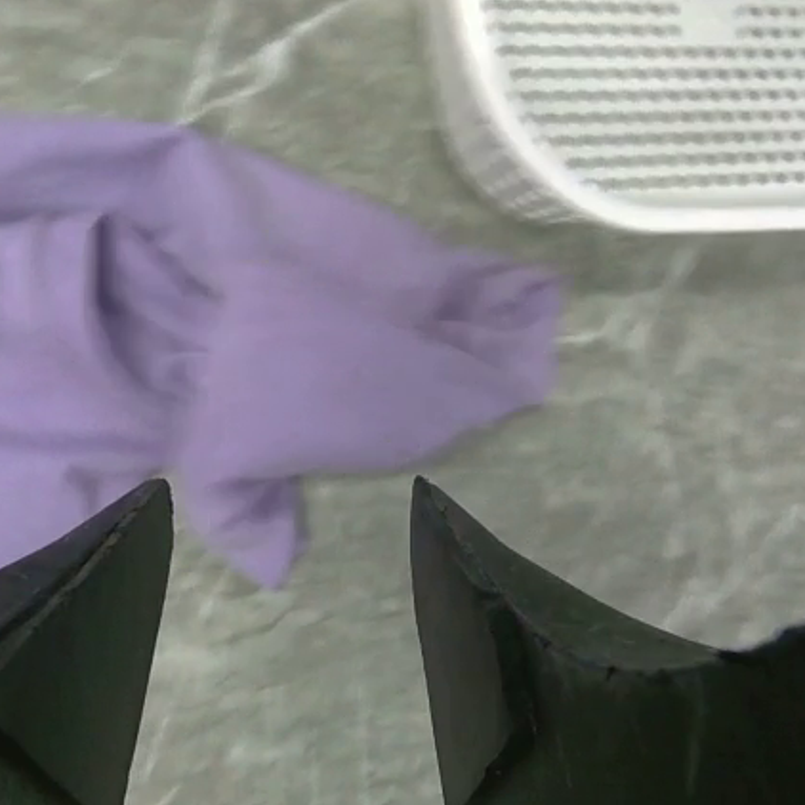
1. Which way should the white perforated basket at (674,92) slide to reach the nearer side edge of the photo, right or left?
Right
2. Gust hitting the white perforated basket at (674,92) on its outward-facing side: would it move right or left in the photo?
Left
